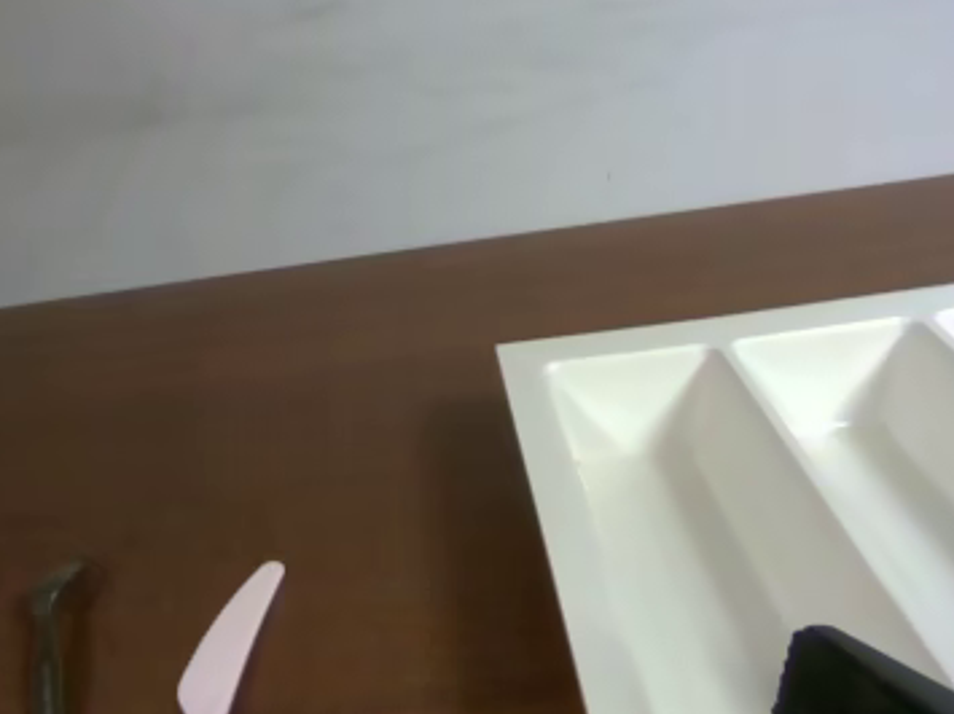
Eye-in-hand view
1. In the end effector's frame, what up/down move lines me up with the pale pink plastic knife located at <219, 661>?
16.3 centimeters down
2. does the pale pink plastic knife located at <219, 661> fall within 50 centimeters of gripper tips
Yes
